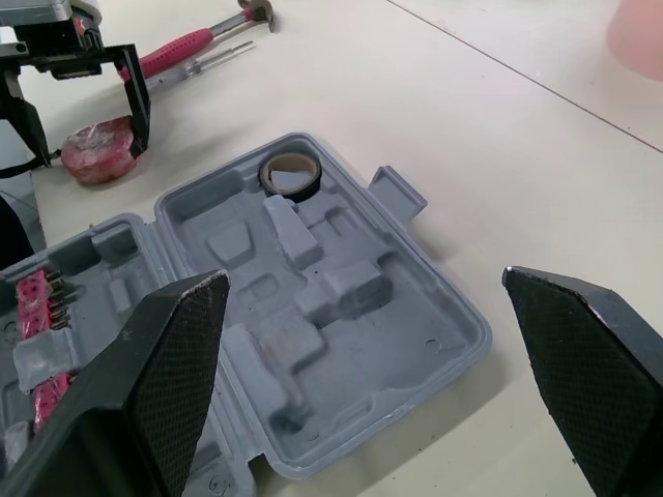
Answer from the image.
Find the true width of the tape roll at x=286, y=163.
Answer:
4.3 cm
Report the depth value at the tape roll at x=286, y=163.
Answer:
28.8 cm
